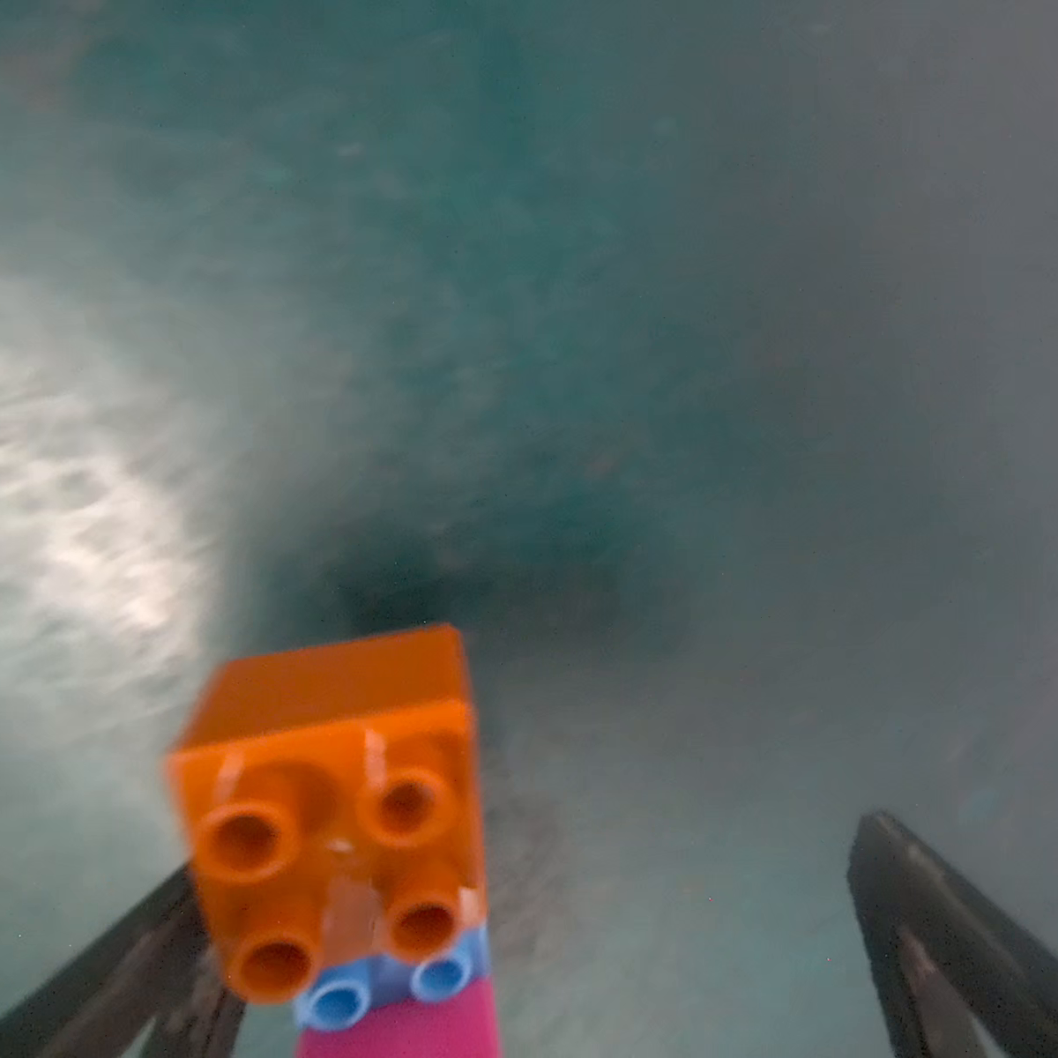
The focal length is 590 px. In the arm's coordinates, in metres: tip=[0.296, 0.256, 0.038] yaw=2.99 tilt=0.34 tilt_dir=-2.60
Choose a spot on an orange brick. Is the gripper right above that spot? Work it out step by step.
Orange brick: pixel (330, 804)
Spot straight below the gripper: (510, 755)
Error right in the image: about -0.030 m
Error up in the image: about 0.025 m (measured parallel to the ground, though from here the point appears below the landing spot)
Image right, in the arm's axes = (cos(yaw), sin(yaw)) = (cos(2.99), sin(2.99)) = (-0.989, 0.151)
Image up, in the arm's axes = (-sin(yaw), cos(yaw)) = (-0.151, -0.989)
Move = error right * image right + error up * image up = -0.030 * (-0.989, 0.151) + 0.025 * (-0.151, -0.989) = (0.026, -0.029) m
New position = tip + move = (0.296, 0.256) + (0.026, -0.029) = (0.322, 0.227) m
Length of the move = sqrt(0.026^2 + (-0.029)^2) = 0.039 m
Lined up (within 0.02 m)? 0.039 >= 0.02, so no
